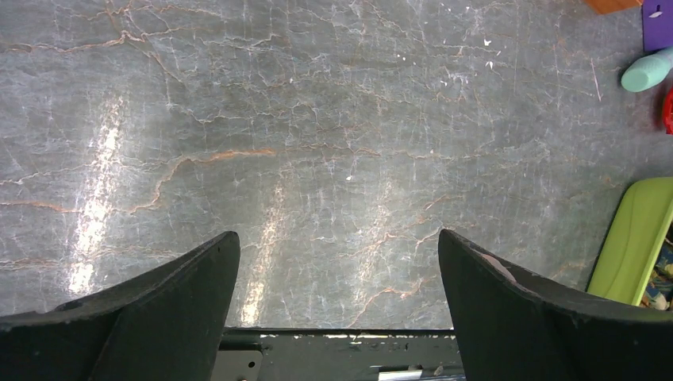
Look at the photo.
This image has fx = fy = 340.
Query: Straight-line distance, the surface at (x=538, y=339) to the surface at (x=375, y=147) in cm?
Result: 28.6 cm
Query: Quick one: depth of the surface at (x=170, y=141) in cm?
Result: 26.4 cm
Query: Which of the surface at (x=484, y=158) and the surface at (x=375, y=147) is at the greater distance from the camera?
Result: The surface at (x=484, y=158)
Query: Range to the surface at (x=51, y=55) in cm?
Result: 22.3 cm
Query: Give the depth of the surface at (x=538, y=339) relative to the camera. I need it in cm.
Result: 7.2 cm
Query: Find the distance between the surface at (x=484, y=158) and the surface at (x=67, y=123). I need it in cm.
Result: 40.9 cm
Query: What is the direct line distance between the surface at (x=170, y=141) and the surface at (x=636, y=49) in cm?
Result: 66.8 cm
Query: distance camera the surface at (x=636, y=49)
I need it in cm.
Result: 52.5 cm
